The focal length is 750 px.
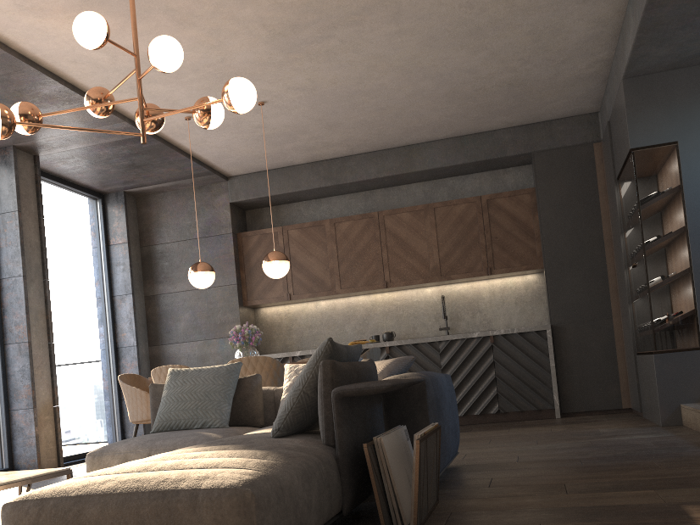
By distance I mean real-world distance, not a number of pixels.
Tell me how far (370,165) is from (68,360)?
385cm

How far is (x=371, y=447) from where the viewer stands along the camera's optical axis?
113 inches

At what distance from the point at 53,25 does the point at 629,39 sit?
13.1 feet

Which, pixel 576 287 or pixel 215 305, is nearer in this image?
pixel 576 287

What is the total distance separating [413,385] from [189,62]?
130 inches

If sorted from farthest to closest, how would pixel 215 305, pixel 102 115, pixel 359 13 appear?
1. pixel 215 305
2. pixel 359 13
3. pixel 102 115

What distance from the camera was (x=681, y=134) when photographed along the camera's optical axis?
6045 millimetres

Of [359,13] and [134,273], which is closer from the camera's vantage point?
[359,13]

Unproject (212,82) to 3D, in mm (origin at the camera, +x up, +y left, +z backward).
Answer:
(1425, 1104, -6155)

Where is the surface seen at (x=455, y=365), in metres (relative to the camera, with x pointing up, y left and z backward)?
(-1.09, -1.11, -7.83)

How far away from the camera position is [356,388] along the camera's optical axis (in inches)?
113

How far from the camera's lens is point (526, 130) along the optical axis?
8.06m

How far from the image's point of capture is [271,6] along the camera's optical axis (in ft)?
16.7

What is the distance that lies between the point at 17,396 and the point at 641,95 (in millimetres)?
5869

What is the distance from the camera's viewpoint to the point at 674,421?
227 inches

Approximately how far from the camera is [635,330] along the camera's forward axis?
22.5ft

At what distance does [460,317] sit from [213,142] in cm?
328

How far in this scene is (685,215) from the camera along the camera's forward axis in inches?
235

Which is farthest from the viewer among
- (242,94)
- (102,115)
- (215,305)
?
(215,305)

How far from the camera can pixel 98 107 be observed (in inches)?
175

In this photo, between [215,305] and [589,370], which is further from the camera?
[215,305]

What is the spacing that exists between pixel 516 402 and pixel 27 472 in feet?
17.9

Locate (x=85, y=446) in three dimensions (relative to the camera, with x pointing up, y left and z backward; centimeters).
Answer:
(-194, 280, -768)
